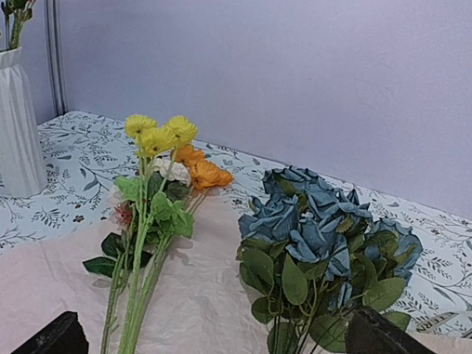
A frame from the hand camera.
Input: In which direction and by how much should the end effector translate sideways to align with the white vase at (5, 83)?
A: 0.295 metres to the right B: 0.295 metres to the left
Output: B
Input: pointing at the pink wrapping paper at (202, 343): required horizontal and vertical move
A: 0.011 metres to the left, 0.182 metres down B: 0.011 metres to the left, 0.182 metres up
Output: A
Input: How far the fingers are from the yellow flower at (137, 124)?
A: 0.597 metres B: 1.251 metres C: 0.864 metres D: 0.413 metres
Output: D
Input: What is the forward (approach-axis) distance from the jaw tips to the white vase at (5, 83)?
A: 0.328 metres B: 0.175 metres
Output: A
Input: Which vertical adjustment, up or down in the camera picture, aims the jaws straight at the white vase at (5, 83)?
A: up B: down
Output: A
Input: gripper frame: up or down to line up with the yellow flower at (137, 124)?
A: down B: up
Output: A
